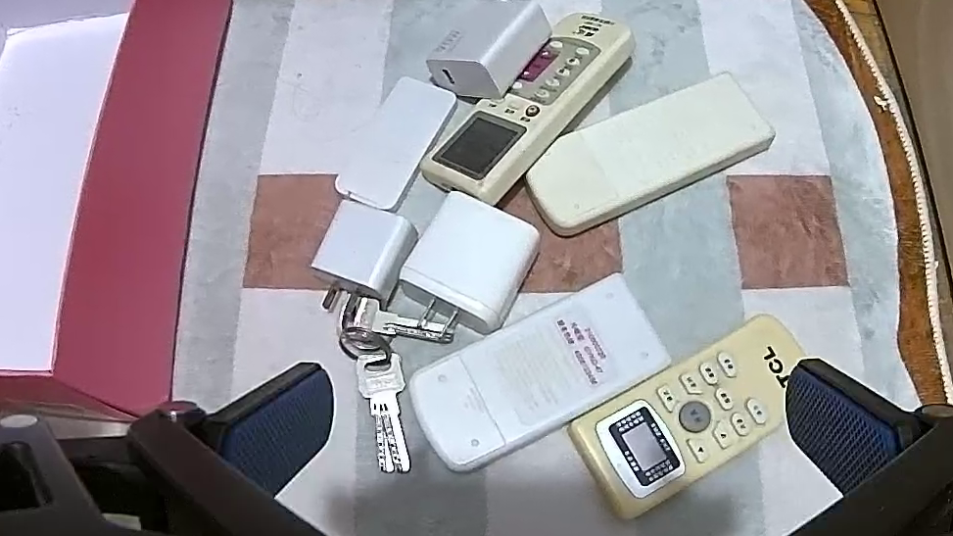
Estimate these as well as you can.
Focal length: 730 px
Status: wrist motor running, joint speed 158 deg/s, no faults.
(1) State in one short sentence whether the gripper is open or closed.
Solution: The gripper is open.
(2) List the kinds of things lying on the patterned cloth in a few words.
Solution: Remotes, chargers, keys, a flat white object
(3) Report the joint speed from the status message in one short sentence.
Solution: The joint speed is 158 deg/s.
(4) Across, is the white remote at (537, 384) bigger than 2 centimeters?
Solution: yes
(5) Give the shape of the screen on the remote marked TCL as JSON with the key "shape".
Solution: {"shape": "rectangular"}
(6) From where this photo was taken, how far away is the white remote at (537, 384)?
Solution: 33.4 centimeters.
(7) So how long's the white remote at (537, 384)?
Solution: 12.0 centimeters, roughly.
